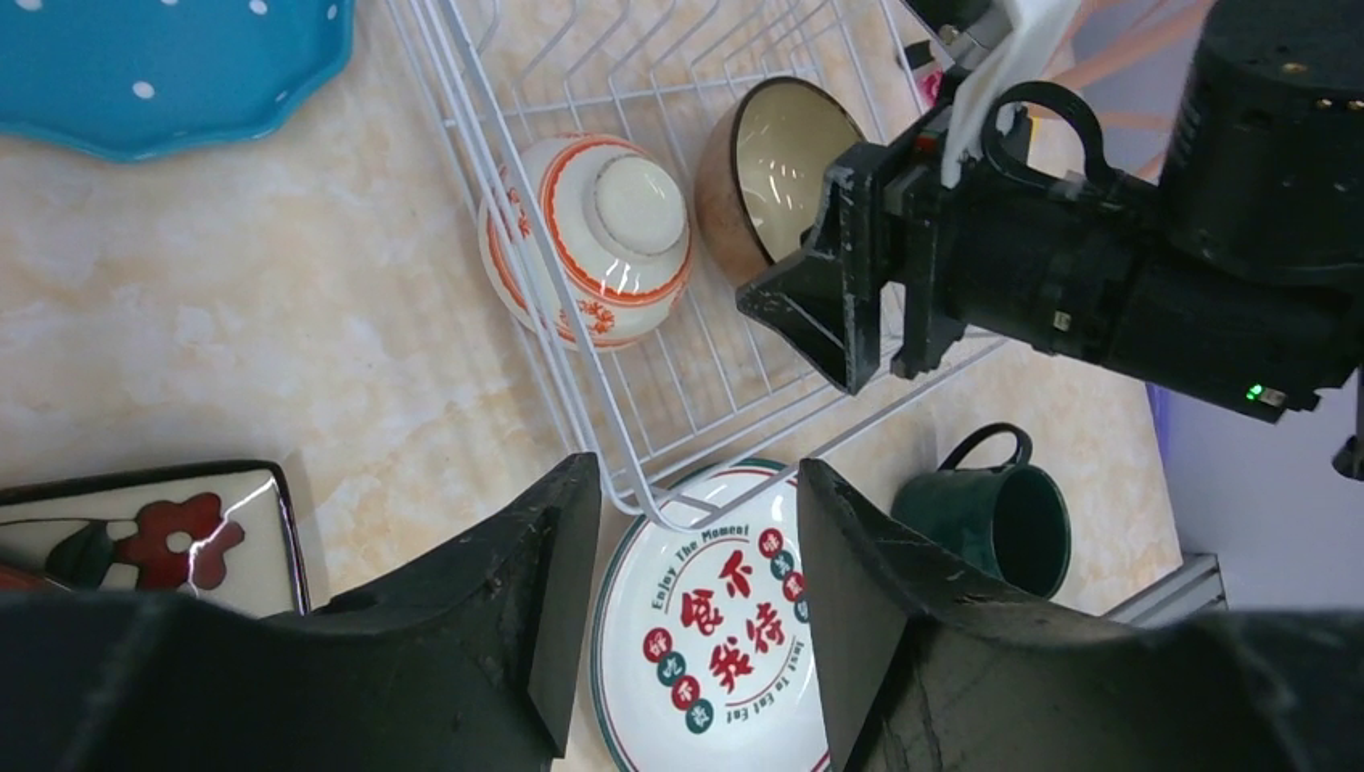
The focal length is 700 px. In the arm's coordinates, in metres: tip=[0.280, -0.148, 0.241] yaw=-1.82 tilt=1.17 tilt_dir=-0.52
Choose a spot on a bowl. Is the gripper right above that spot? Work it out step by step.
Bowl: pixel (784, 132)
Where the gripper would land: (447, 511)
Error right in the picture: about 0.148 m
Error up in the picture: about 0.211 m
Picture right, in the arm's axes = (cos(yaw), sin(yaw)) = (cos(-1.82), sin(-1.82)) = (-0.247, -0.969)
Picture up, in the arm's axes = (-sin(yaw), cos(yaw)) = (0.969, -0.247)
Move = error right * picture right + error up * picture up = 0.148 * (-0.247, -0.969) + 0.211 * (0.969, -0.247) = (0.168, -0.196) m
Target = tip + move = (0.280, -0.148) + (0.168, -0.196) = (0.448, -0.344) m
Distance to move = sqrt(0.168^2 + (-0.196)^2) = 0.258 m
Lined up (within 0.02 m)? 0.258 >= 0.02, so no
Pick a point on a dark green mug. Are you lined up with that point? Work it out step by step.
Dark green mug: pixel (1015, 515)
Where the gripper would land: (447, 511)
Error right in the picture: about 0.371 m
Error up in the picture: about 0.005 m
Picture right, in the arm's axes = (cos(yaw), sin(yaw)) = (cos(-1.82), sin(-1.82)) = (-0.247, -0.969)
Picture up, in the arm's axes = (-sin(yaw), cos(yaw)) = (0.969, -0.247)
Move = error right * picture right + error up * picture up = 0.371 * (-0.247, -0.969) + 0.005 * (0.969, -0.247) = (-0.087, -0.361) m
Target = tip + move = (0.280, -0.148) + (-0.087, -0.361) = (0.193, -0.509) m
Distance to move = sqrt((-0.087)^2 + (-0.361)^2) = 0.371 m
Lined up (within 0.02 m)? 0.371 >= 0.02, so no
